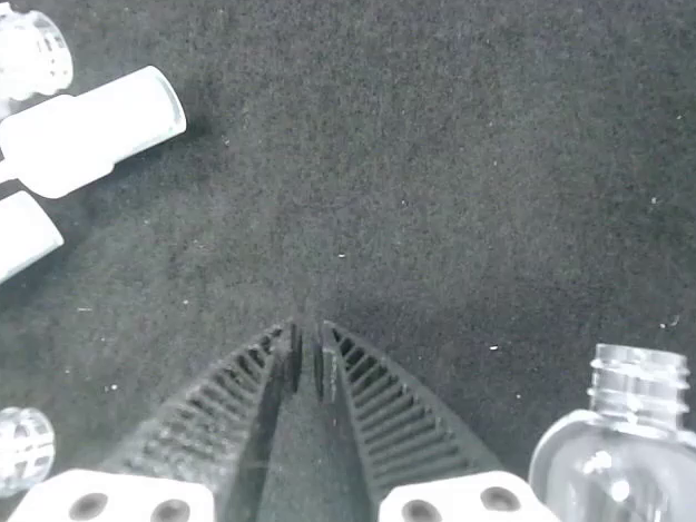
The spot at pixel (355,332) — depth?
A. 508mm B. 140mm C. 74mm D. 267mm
B. 140mm
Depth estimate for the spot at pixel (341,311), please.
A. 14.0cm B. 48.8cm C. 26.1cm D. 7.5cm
A. 14.0cm
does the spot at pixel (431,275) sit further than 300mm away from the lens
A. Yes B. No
B. No
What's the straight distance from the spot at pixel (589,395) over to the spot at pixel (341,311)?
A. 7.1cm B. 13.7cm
A. 7.1cm
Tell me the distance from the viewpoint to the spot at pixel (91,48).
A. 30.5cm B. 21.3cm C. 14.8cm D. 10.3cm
C. 14.8cm
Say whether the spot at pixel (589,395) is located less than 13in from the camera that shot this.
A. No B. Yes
B. Yes
